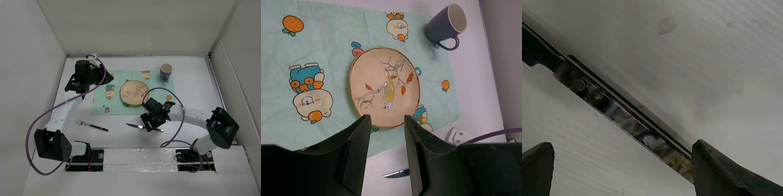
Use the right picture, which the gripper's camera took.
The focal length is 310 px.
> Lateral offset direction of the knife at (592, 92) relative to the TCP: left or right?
left
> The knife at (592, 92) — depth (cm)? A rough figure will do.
16
